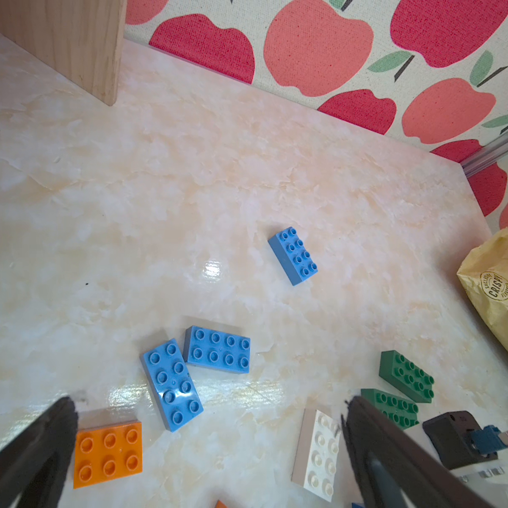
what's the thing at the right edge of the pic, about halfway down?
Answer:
It's a crumpled tan or yellowish bag with a round printed logo on it.
How far is the lone blue brick seen at x=293, y=255 in front of your fingers, counting only the direction they point in centimetres?
Answer:
~25.1 cm
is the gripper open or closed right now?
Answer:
The gripper is open, with a wide gap between its fingers.
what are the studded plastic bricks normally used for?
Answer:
Building things in play
What's the fingertip-to-target distance if the target is the orange brick seen at x=108, y=453 in centimetres?
Answer:
~17.0 cm
lateral delta fingertips to the lone blue brick seen at x=293, y=255
Measure in centimetres.
Answer:
right 9.9 cm
